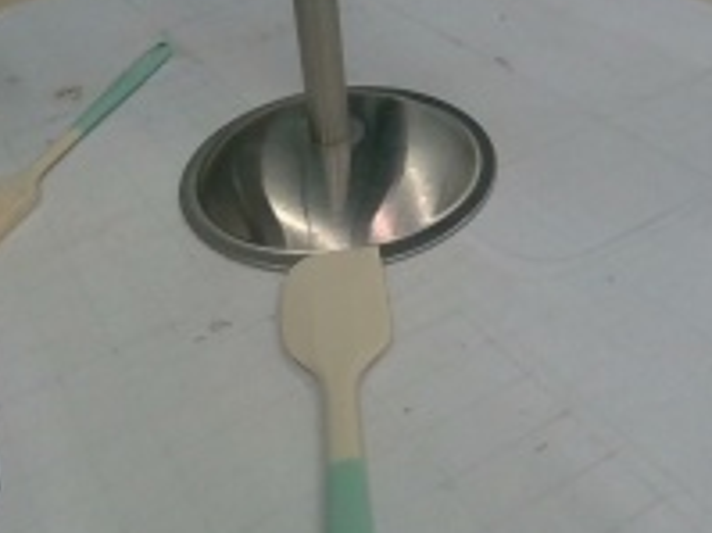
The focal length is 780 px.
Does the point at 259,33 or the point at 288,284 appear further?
the point at 259,33

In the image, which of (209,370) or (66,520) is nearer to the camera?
(66,520)

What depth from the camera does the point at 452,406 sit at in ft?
0.850

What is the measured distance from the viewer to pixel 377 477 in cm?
24.0

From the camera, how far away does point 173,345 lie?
0.291 meters

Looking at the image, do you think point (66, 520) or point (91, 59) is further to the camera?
point (91, 59)

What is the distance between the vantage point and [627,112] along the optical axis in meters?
0.386

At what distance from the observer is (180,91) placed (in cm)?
44.7

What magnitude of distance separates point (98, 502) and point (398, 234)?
15.9 centimetres

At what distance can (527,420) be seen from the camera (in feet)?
0.829

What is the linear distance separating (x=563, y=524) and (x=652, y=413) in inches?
2.03

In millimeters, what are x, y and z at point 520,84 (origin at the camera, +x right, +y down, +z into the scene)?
(83, -93, 417)

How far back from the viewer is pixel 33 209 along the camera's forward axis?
36.9 centimetres

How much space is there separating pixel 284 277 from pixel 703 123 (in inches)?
8.08

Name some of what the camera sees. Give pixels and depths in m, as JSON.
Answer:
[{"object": "spatula", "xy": [345, 420], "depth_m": 0.254}]

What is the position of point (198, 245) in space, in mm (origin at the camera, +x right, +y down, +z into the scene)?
(-69, -9, 336)

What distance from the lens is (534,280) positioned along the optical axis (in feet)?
0.992

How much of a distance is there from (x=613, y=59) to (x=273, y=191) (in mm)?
199
